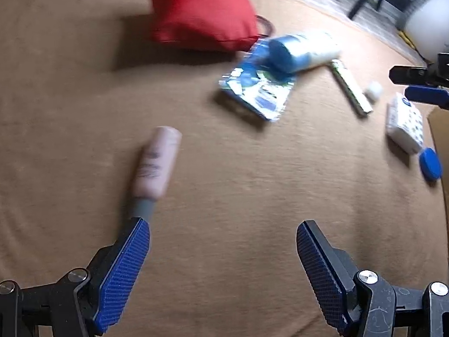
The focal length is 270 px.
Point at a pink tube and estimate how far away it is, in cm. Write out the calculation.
Location: (155, 168)
Opposite edges: (135, 169), (169, 180)
Size in pixels = sqrt((169 - 135)**2 + (180 - 169)**2) = 36 px
True size ~ 2.6 cm
Distance from the camera = focal length * true size / size in pixels = 270 * 2.6 / 36 = 19.5 cm
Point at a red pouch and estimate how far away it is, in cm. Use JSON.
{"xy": [201, 12], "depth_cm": 22.6}
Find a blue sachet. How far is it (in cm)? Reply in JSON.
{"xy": [259, 89], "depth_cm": 24.9}
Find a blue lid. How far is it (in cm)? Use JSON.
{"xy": [431, 164], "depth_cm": 29.4}
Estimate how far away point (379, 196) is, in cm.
25.4
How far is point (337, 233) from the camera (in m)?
0.219
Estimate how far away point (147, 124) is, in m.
0.211
